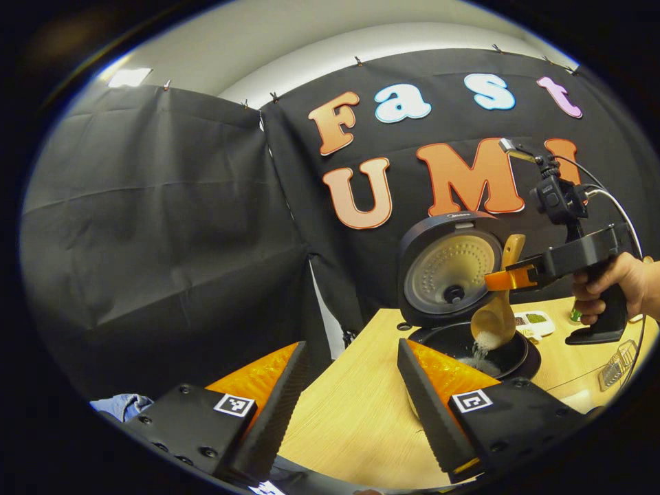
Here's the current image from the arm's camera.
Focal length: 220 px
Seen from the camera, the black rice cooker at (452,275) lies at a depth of 36.7 centimeters.
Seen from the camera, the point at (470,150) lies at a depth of 59.2 centimeters.
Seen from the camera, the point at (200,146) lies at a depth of 70.4 centimeters.
